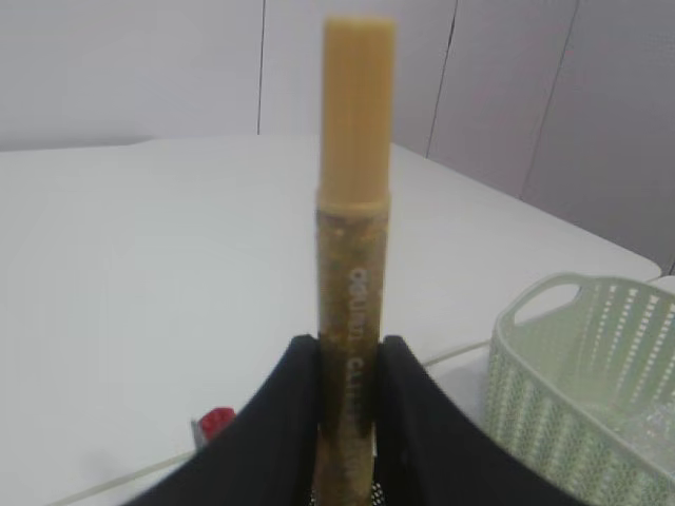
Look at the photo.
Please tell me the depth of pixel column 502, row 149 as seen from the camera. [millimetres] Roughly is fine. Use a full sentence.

In this image, the depth of pixel column 502, row 149 is roughly 1219 millimeters.

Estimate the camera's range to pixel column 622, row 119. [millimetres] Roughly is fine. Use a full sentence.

The camera is separated from pixel column 622, row 119 by 1106 millimeters.

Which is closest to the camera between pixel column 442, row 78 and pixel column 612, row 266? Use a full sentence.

Between pixel column 612, row 266 and pixel column 442, row 78, the nearer to the camera turns out to be pixel column 612, row 266.

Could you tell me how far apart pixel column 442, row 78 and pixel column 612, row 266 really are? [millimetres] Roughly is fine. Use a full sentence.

Going straight from pixel column 442, row 78 to pixel column 612, row 266 covers 594 millimeters.

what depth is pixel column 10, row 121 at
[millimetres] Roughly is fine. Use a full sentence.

The distance from the camera to pixel column 10, row 121 is 696 millimeters.

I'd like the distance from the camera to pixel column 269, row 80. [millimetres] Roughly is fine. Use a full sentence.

From where the picture was taken, pixel column 269, row 80 is about 860 millimeters away.

